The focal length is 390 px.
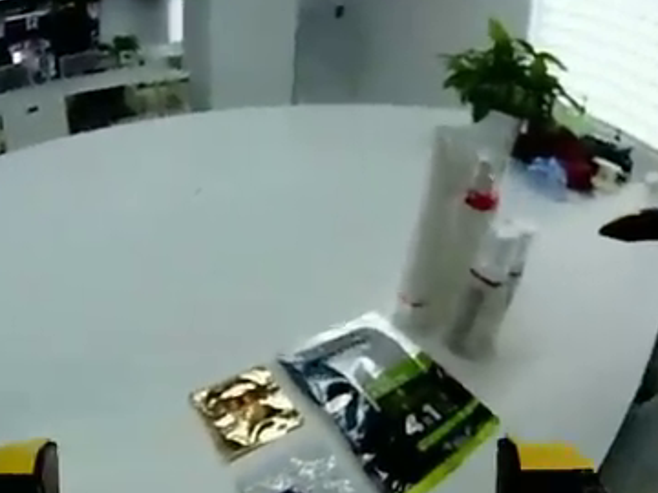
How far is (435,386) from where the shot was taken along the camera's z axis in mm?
292

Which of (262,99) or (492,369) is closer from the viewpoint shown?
(492,369)

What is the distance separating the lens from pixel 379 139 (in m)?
0.96

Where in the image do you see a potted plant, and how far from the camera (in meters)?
[507, 77], 0.913 meters

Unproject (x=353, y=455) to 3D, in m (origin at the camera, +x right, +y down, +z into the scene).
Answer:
(0.021, 0.140, 0.235)

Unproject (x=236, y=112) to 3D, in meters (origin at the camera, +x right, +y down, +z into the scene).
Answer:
(-0.269, -0.415, 1.112)

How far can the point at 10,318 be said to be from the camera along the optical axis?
282 mm

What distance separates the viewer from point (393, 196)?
63.0 centimetres

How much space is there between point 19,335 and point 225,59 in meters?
2.66

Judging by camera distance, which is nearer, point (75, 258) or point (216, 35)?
point (75, 258)

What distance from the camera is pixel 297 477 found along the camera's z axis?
8.45 inches

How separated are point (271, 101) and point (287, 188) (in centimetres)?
256.6

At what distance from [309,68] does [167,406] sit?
11.635 ft

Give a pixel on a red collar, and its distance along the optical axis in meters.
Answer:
(481,196), 0.317 meters

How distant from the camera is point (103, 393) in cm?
24.1

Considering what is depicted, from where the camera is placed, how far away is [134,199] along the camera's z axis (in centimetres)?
52.6

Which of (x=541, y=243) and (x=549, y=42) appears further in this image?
(x=549, y=42)

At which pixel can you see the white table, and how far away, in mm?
(119, 252), 403 mm

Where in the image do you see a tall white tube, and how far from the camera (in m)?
(441, 223), 0.294 m

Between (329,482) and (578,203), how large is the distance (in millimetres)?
892

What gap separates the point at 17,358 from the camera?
24.4 cm
